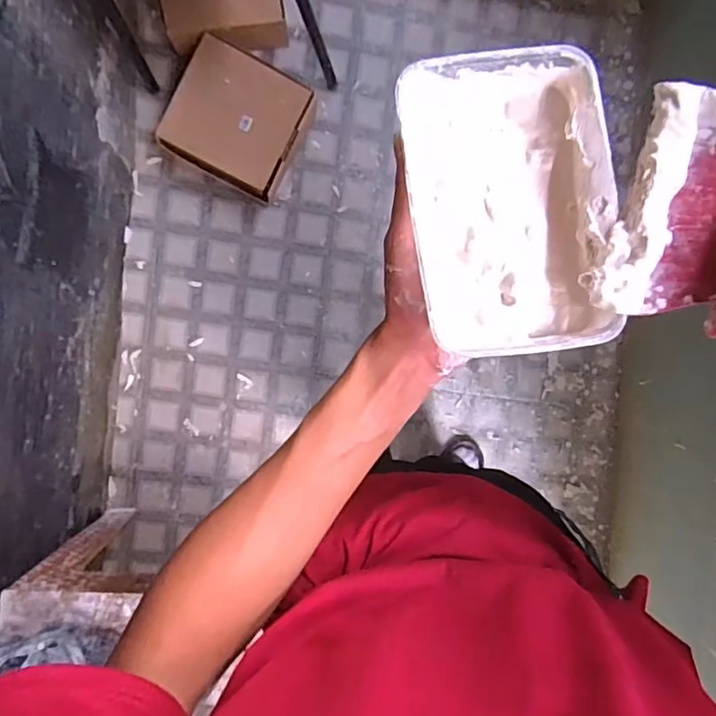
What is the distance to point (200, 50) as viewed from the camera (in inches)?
51.39

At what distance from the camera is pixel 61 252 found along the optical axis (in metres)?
1.164

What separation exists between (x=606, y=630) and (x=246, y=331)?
1.204 meters

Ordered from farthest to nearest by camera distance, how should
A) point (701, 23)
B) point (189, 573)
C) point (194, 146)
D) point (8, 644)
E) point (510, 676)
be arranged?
point (194, 146) → point (701, 23) → point (8, 644) → point (189, 573) → point (510, 676)

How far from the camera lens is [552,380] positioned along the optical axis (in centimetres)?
137.3

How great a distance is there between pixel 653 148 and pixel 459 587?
27.4 centimetres

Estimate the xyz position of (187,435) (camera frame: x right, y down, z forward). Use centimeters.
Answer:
(-39.1, 19.1, 139.6)

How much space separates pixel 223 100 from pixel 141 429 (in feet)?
2.485

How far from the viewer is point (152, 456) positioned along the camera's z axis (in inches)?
54.95

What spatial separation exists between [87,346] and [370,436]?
1087 millimetres

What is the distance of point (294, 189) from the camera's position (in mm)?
1388

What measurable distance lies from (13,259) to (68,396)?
30.7 centimetres

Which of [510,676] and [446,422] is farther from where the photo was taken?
[446,422]

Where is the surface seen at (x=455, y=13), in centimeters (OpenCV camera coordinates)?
(24.0, -80.3, 138.1)

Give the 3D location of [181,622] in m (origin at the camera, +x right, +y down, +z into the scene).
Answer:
(-0.098, 0.151, 0.324)

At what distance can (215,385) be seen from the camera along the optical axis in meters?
1.410

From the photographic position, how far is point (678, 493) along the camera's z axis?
107.9 centimetres

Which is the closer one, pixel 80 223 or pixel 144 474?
pixel 80 223

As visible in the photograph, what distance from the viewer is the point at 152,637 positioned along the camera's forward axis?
0.320 m

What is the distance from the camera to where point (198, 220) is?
1.400 metres

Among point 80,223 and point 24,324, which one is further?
point 80,223

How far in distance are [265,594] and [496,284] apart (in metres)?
0.237

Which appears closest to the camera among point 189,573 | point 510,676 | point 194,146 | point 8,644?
point 510,676
